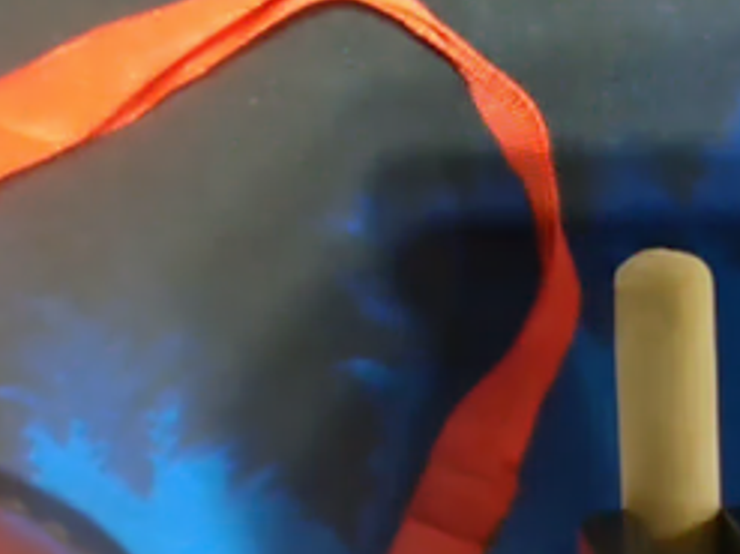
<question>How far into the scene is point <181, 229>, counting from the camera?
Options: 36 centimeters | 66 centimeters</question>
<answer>36 centimeters</answer>
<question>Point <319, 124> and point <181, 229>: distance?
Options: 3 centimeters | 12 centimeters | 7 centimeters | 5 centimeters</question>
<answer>5 centimeters</answer>
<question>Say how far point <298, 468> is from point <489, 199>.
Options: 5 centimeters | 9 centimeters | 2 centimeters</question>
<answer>9 centimeters</answer>
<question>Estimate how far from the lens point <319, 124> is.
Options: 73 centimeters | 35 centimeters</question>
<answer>35 centimeters</answer>
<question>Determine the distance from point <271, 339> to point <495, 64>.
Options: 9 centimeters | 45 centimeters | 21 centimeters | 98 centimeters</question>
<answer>9 centimeters</answer>
